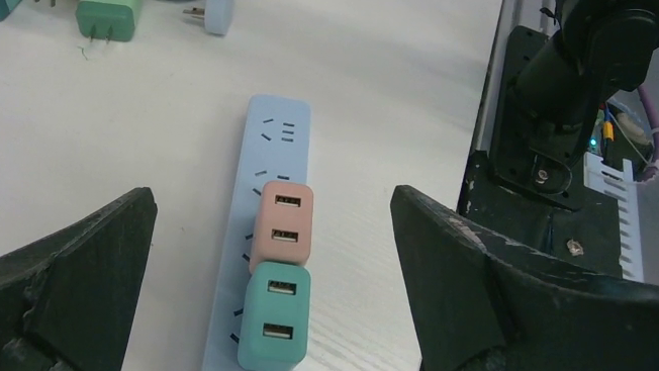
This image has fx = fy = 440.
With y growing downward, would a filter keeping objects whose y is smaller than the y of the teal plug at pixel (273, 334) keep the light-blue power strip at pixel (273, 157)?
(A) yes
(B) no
A
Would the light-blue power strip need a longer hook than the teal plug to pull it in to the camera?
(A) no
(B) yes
B
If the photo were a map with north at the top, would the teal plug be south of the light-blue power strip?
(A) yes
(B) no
A
